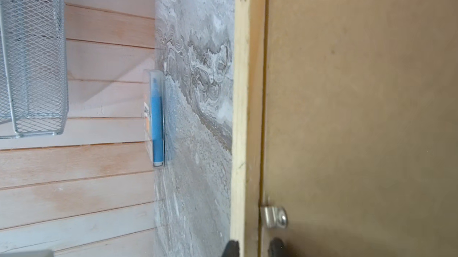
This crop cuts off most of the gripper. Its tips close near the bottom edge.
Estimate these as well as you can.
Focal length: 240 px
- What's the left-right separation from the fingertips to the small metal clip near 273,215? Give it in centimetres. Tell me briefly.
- About 1.0 cm to the right.
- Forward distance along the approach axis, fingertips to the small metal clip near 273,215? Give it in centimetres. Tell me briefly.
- Looks like 1.3 cm.
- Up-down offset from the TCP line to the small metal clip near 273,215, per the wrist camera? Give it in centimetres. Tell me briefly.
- 0.5 cm up in the tool frame.
